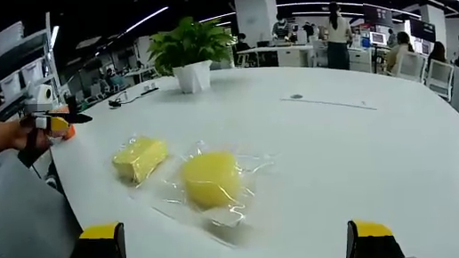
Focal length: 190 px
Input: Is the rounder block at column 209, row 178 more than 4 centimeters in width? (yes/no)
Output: yes
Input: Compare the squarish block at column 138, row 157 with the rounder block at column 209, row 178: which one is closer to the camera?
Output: the rounder block
